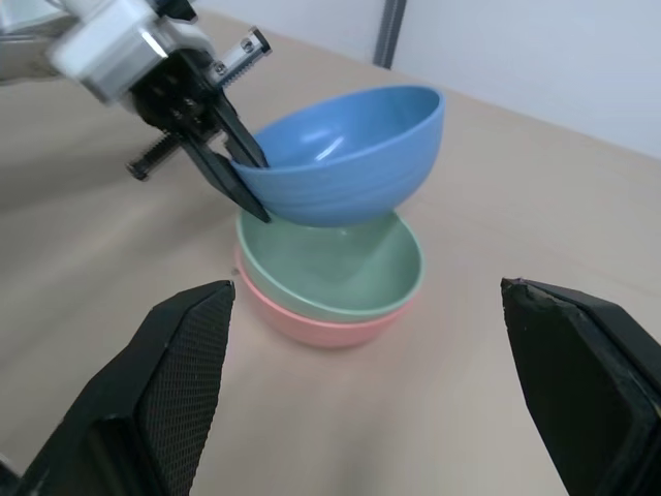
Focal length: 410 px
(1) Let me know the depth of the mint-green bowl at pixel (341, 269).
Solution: It's roughly 32.4 cm from the lens.
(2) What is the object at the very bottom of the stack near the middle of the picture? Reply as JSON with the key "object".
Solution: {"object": "pink bowl"}
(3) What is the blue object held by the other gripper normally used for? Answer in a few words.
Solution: holding or serving food
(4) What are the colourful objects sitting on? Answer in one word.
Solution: Table
